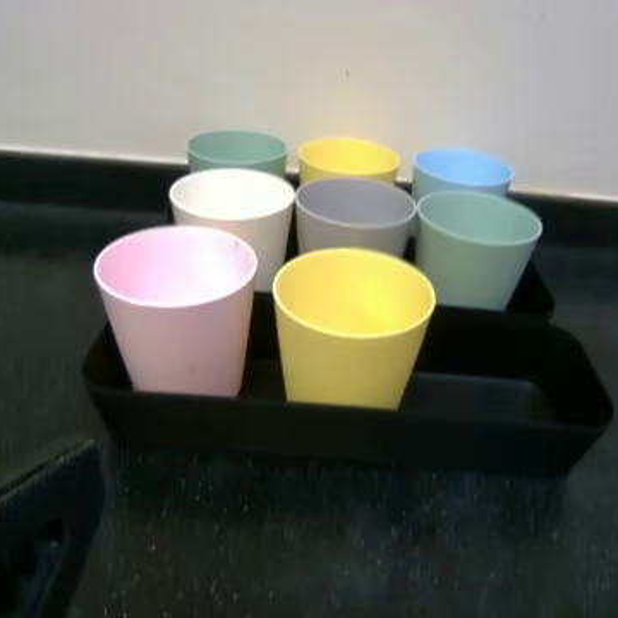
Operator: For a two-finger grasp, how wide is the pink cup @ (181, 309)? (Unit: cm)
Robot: 6.7
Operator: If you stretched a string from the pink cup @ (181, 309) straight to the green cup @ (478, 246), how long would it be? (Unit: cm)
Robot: 16.3
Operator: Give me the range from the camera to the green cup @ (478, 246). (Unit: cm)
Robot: 30.6
